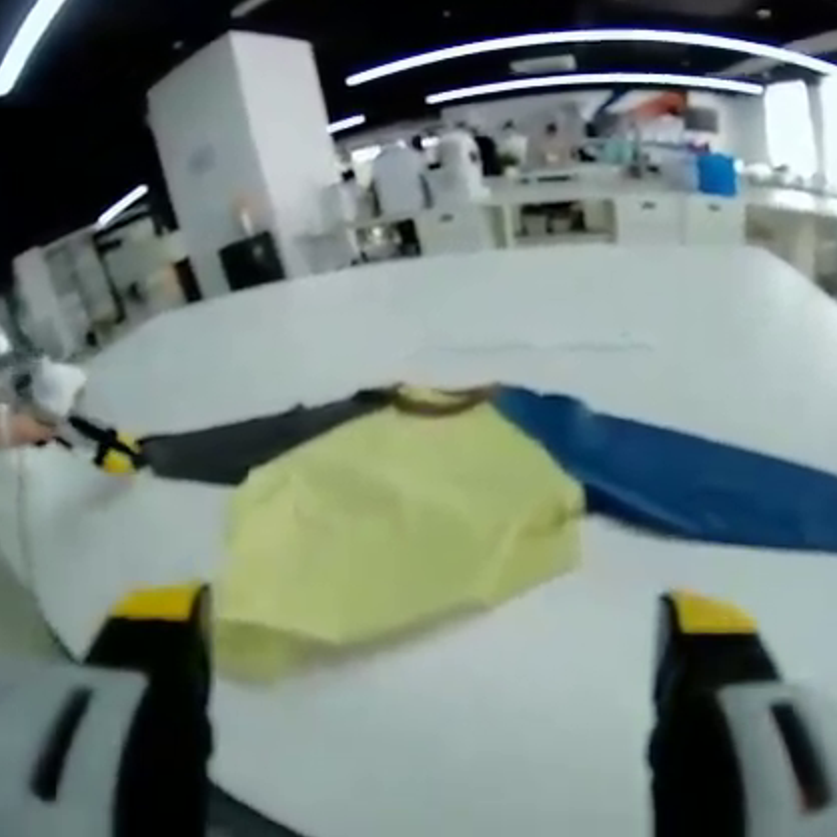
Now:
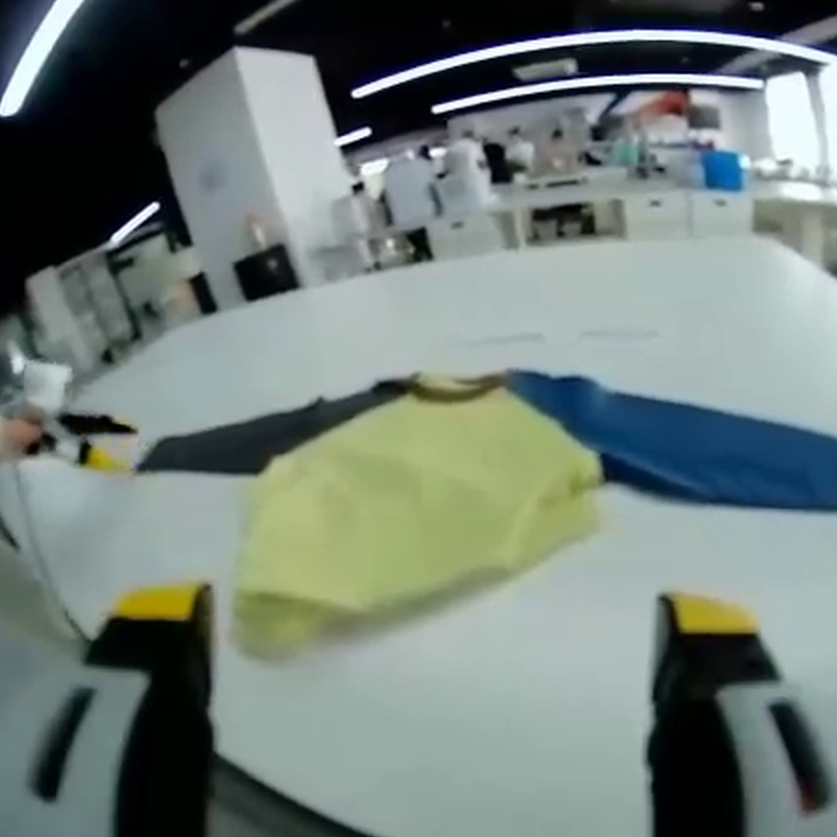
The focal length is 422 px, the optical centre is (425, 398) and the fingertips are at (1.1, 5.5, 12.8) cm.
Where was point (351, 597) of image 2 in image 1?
[327, 629]
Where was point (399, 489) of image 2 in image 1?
[378, 511]
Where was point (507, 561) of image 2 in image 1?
[486, 597]
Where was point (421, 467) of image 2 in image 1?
[401, 488]
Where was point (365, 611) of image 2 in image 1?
[341, 644]
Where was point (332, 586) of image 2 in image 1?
[308, 617]
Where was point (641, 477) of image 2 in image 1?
[626, 509]
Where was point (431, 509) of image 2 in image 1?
[410, 535]
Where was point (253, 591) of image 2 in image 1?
[228, 618]
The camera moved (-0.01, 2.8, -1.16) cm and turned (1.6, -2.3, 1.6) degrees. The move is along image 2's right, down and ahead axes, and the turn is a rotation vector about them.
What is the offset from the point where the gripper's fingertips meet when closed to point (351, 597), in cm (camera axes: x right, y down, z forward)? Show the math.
Same point in image 1: (327, 629)
Lens distortion: too large to triangulate
Depth by eye ≈ 25.6 cm
Right of the camera ≈ -4.9 cm
Down from the camera ≈ 13.2 cm
Offset = (right, down, depth) - fingertips = (-4.9, 13.2, 25.6) - (1.1, 5.5, 12.8) = (-6.0, 7.7, 12.8) cm
Would the fingertips close on that exact spot? no
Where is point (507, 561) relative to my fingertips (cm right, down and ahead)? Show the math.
Same point in image 1: (486, 597)
Lens distortion: too large to triangulate
Depth by eye ≈ 26.2 cm
Right of the camera ≈ 5.4 cm
Down from the camera ≈ 10.8 cm
Offset = (right, down, depth) - fingertips = (5.4, 10.8, 26.2) - (1.1, 5.5, 12.8) = (4.3, 5.3, 13.4) cm
Would the fingertips close on that exact spot? no
